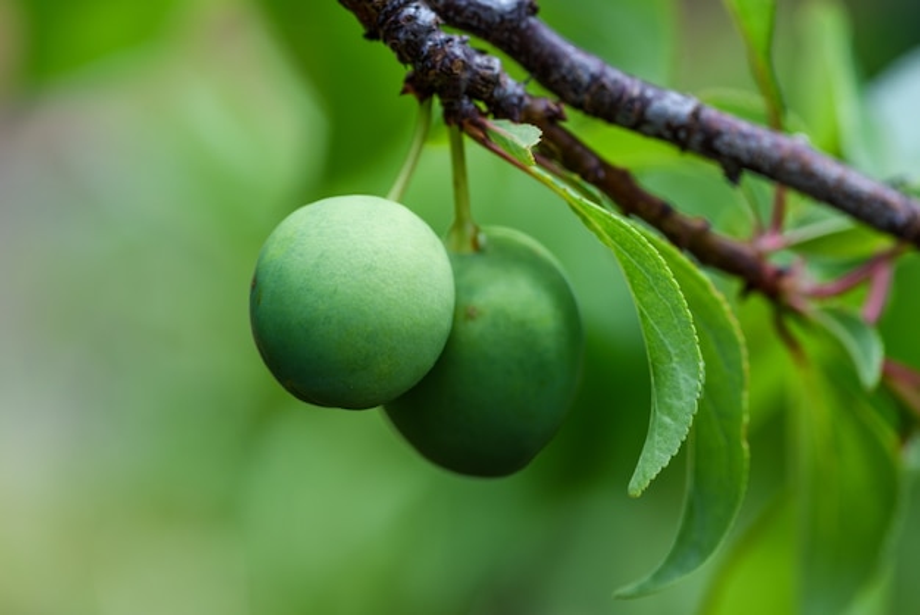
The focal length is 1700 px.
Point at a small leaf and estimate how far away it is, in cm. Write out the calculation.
Position in the image: (709, 430)
Opposite edges: (700, 565), (712, 283)
Span in pixels = sqrt((712 - 700)^2 + (565 - 283)^2) = 282 px
True span ≈ 3.6 cm
Distance from the camera = focal length * true span / span in pixels = 1700 * 3.6 / 282 = 21.7 cm
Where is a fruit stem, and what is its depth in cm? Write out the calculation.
Position in the image: (462, 199)
Opposite edges: (454, 124), (465, 252)
Span in pixels = sqrt((465 - 454)^2 + (252 - 124)^2) = 128 px
True span ≈ 1.7 cm
Distance from the camera = focal length * true span / span in pixels = 1700 * 1.7 / 128 = 22.6 cm
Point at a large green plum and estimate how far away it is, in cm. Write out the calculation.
Position in the image: (498, 361)
Opposite edges: (460, 473), (537, 243)
Span in pixels = sqrt((537 - 460)^2 + (473 - 243)^2) = 243 px
True span ≈ 3.1 cm
Distance from the camera = focal length * true span / span in pixels = 1700 * 3.1 / 243 = 21.7 cm
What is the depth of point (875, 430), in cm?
27.1
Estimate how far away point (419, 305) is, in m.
0.20
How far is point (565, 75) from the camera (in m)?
0.23
